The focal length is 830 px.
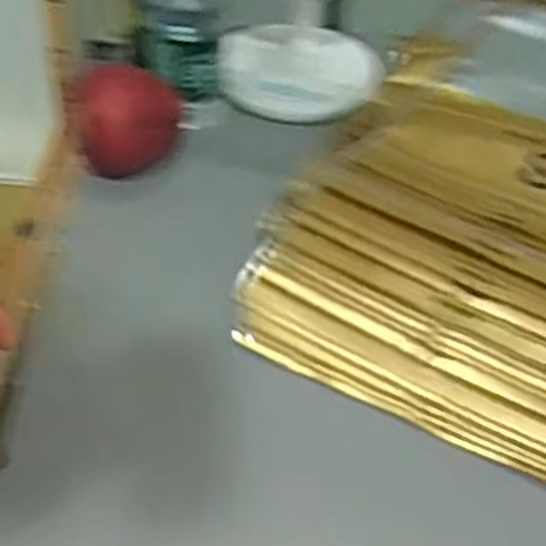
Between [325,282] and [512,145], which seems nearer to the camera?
[325,282]

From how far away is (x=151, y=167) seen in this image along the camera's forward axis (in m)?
0.640

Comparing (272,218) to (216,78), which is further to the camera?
(216,78)

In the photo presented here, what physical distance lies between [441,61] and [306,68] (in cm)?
12.7

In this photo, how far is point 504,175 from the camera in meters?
0.581

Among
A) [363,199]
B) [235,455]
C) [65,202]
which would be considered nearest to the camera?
[235,455]

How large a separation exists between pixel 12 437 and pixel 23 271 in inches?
5.15

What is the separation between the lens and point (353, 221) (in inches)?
20.31

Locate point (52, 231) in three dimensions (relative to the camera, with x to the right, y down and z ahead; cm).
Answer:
(-14.9, -2.9, 57.0)

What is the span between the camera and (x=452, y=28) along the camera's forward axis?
0.785m

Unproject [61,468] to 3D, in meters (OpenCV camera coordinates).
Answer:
(-0.115, 0.107, 0.464)

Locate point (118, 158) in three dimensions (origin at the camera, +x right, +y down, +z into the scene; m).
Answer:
(-0.117, -0.087, 0.634)

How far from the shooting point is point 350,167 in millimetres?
551

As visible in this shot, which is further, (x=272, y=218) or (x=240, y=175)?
(x=240, y=175)

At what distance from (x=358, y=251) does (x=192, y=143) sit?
0.209 m

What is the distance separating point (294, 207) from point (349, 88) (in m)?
0.188

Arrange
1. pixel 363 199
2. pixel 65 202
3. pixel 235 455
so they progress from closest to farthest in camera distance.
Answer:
1. pixel 235 455
2. pixel 363 199
3. pixel 65 202

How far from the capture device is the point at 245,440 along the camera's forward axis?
0.471 m

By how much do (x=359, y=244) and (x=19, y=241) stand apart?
23.4 cm

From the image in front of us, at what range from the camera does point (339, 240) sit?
1.674 feet

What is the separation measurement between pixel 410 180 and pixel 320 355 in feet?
0.472

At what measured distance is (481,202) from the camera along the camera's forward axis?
1.812 ft

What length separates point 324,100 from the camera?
0.663 metres
